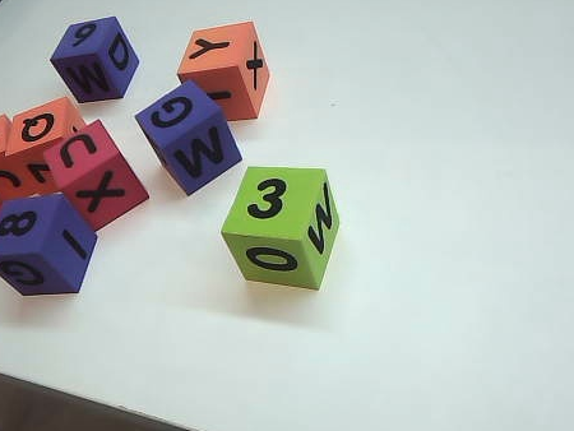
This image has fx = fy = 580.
The green block located at (278, 232) is fixed in place; which horizontal direction should the purple cube located at (41, 242) be shifted to reach it? Right
To get to the orange block located at (222, 60), must the purple cube located at (41, 242) move right or left in the picture? Right
Would a 0.04 meters gap between the fingers be wide enough for the green block located at (278, 232)? Nope
